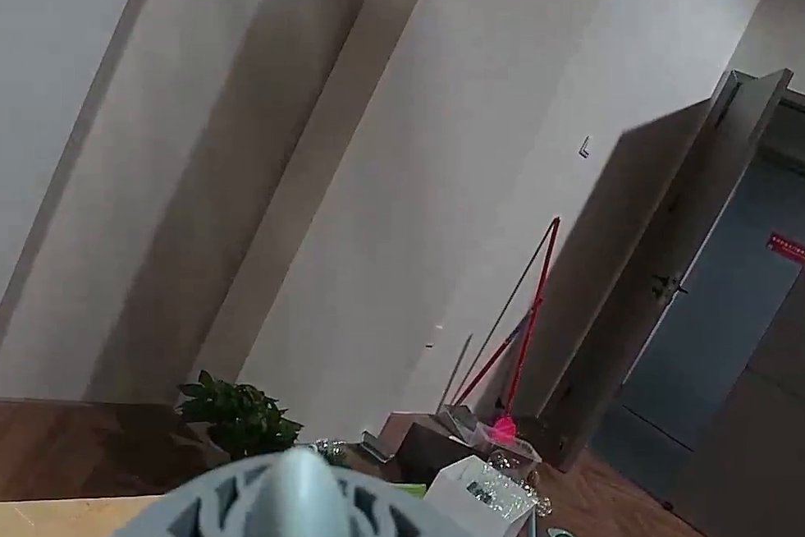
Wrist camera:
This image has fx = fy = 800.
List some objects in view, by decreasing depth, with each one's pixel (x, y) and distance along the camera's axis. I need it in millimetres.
gray door: [706, 181]; 3972 mm
brown cardboard box: [416, 447]; 2793 mm
green potted plant: [243, 421]; 2008 mm

